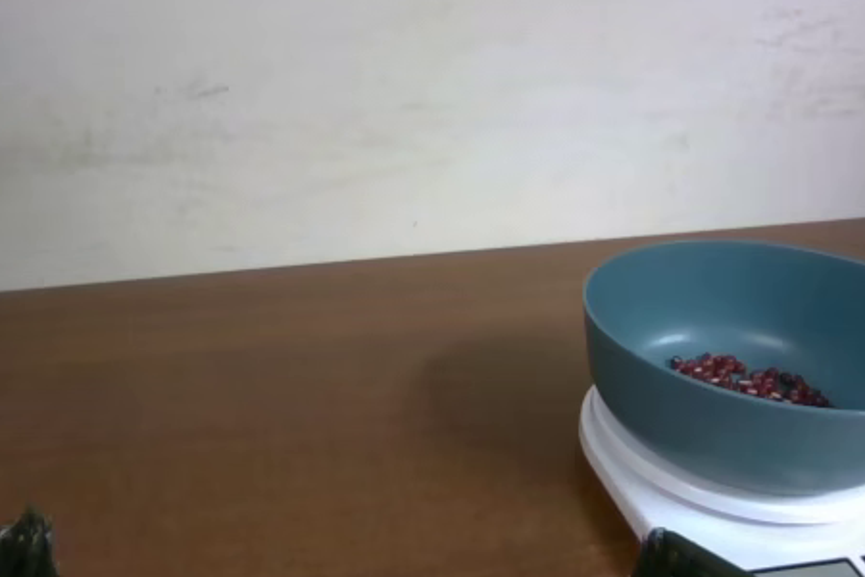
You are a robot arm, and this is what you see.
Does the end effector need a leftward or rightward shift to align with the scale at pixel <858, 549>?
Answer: That's right.
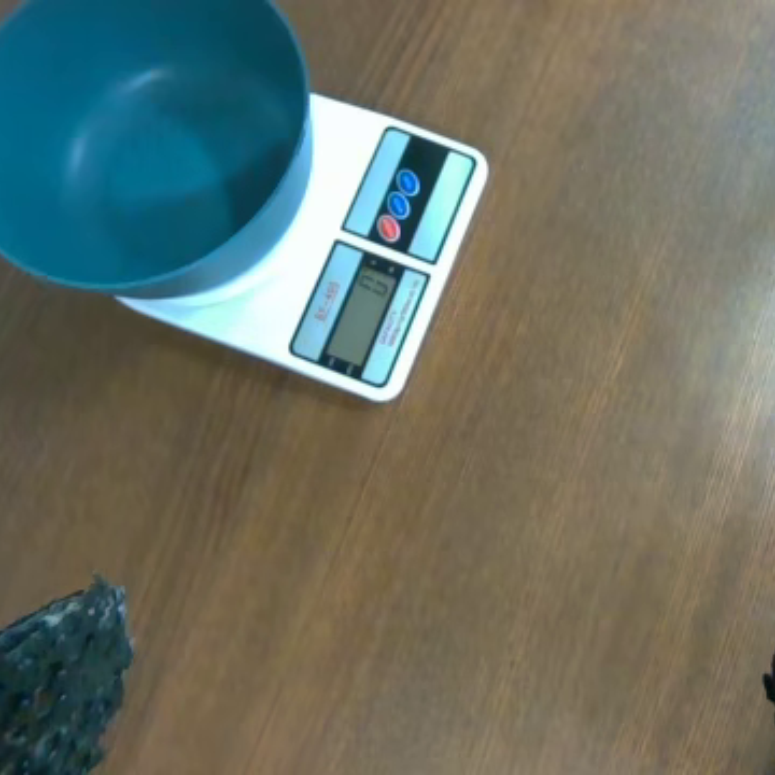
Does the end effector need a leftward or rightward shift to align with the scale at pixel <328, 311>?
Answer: That's left.
